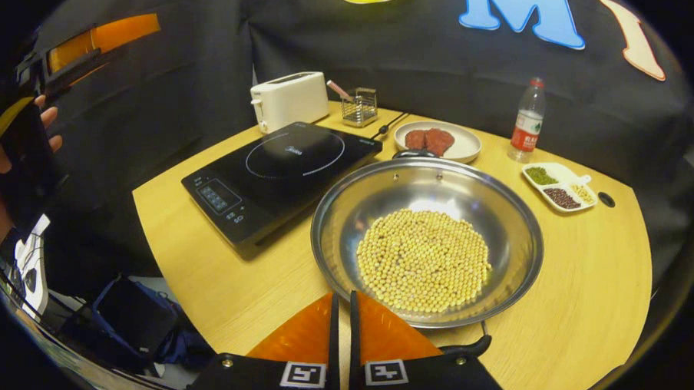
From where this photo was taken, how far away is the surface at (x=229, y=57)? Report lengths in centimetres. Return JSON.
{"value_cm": 84}

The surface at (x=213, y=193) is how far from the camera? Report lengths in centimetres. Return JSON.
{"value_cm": 34}

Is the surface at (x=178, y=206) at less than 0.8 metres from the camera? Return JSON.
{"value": true}

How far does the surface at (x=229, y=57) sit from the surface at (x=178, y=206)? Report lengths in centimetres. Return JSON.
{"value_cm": 87}

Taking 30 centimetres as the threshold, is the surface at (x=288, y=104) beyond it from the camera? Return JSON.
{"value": true}

